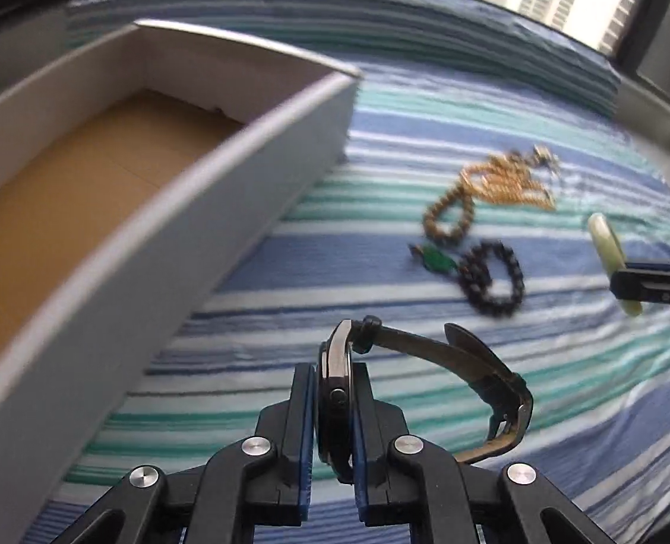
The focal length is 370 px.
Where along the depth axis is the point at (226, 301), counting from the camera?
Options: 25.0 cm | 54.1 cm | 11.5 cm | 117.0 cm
25.0 cm

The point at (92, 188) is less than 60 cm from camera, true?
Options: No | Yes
Yes

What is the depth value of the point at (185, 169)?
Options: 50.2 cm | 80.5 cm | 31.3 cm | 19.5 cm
31.3 cm

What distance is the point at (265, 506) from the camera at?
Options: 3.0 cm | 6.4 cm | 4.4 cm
6.4 cm

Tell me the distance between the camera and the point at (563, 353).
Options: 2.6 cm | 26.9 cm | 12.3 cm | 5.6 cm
26.9 cm

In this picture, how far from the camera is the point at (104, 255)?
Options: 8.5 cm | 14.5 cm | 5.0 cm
14.5 cm

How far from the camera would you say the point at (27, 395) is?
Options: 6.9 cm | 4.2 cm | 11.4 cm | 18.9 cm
11.4 cm

